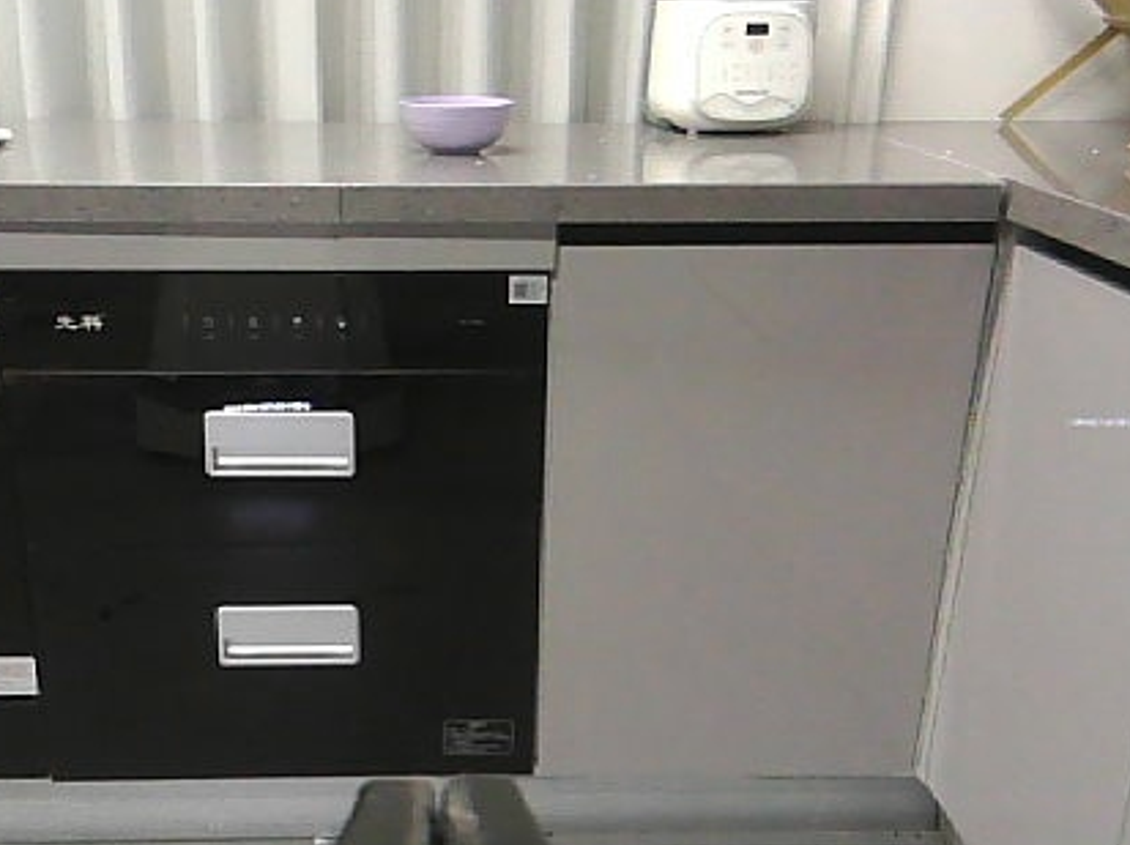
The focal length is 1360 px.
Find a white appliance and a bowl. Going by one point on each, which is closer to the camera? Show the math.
White appliance: at (731, 28), depth ≈ 170.3 cm
Bowl: at (452, 124), depth ≈ 154.2 cm
Comparison: 154.2 < 170.3
Answer: bowl
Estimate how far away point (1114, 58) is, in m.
1.911
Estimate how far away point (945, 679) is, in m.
1.581
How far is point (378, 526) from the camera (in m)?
1.524
